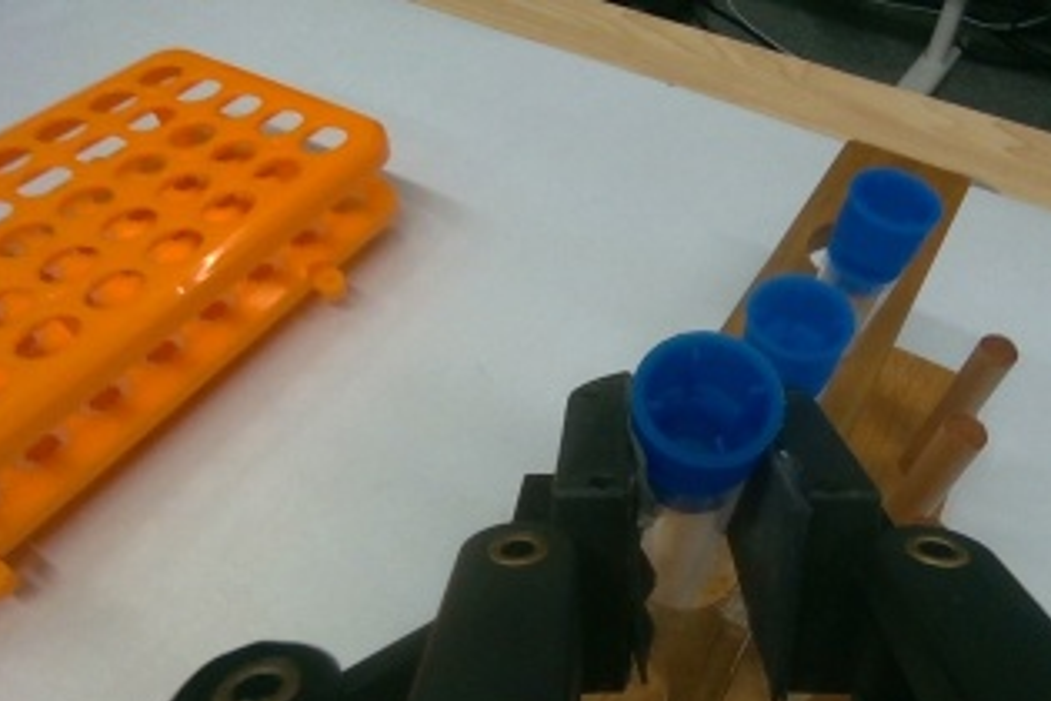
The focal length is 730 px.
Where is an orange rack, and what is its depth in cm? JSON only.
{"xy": [128, 228], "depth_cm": 24.3}
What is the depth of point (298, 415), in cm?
25.1
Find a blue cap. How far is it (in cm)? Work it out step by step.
Position in the image: (709, 398)
Edges: (645, 467), (756, 356)
Span in pixels = sqrt((756 - 645)**2 + (467 - 356)**2) = 157 px
Actual span ~ 1.9 cm
Distance = focal length * actual span / span in pixels = 730 * 1.9 / 157 = 8.8 cm
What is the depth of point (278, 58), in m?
0.39
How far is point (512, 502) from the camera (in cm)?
23.1
